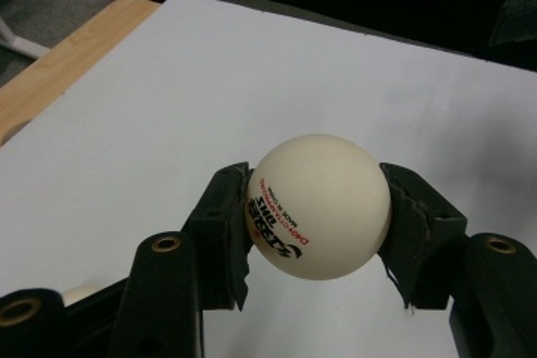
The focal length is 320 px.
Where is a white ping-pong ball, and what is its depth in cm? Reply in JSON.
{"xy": [316, 191], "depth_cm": 7.6}
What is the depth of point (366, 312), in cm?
20.2
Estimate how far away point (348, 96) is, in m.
0.303
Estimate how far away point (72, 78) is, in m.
0.357
